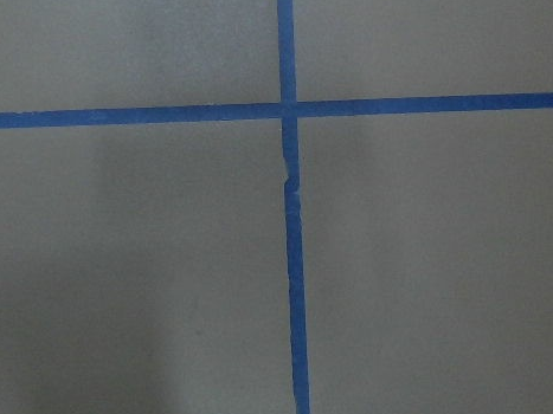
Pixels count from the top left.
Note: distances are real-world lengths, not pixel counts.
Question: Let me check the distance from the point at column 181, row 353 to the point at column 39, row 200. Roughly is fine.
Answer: 13 cm

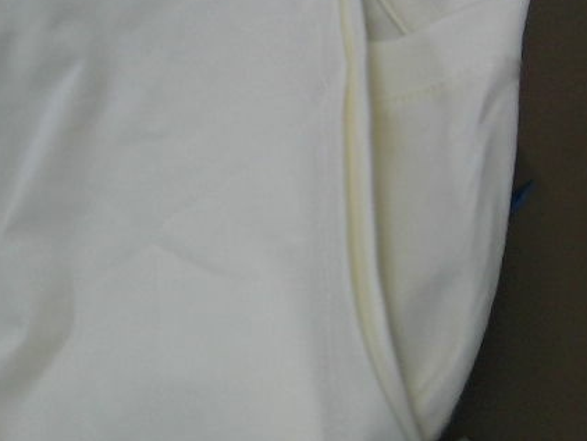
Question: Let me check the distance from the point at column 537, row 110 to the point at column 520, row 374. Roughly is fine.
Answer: 12 cm

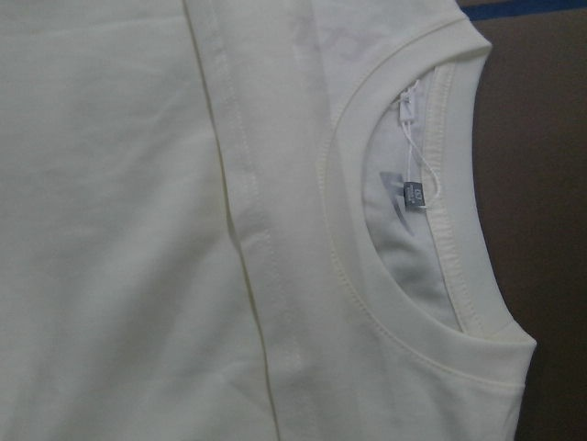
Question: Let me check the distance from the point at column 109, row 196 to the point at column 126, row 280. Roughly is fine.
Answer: 5 cm

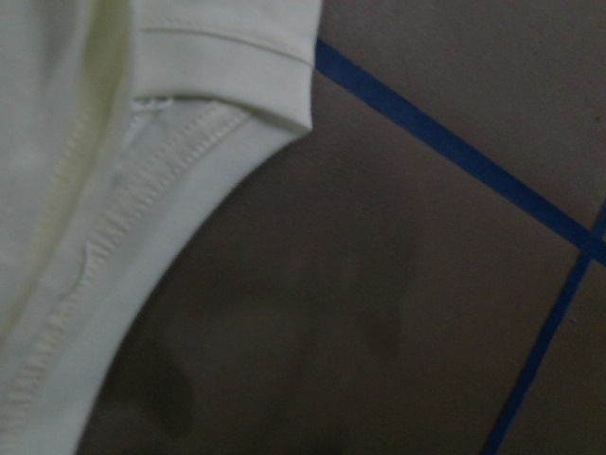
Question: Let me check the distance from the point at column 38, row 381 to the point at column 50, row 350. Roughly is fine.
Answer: 1 cm

